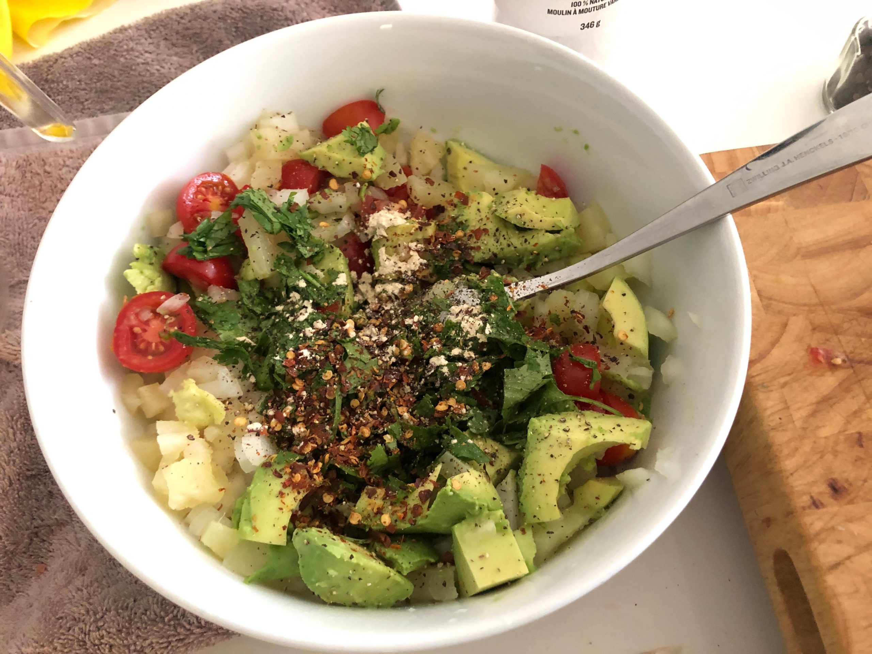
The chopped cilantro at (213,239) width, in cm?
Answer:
The span of the chopped cilantro at (213,239) from edge to edge is 1.4 cm.
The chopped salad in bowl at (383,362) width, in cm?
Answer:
The span of the chopped salad in bowl at (383,362) from edge to edge is 18.3 cm.
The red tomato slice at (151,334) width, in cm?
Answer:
The span of the red tomato slice at (151,334) from edge to edge is 2.7 cm.
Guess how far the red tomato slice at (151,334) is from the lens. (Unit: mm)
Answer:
Seen from the camera, the red tomato slice at (151,334) lies at a depth of 287 mm.
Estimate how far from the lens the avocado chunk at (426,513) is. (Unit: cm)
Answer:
The avocado chunk at (426,513) lies at roughly 25.6 cm from the camera.
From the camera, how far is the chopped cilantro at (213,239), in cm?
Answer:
From where the picture was taken, the chopped cilantro at (213,239) is about 29.9 cm away.
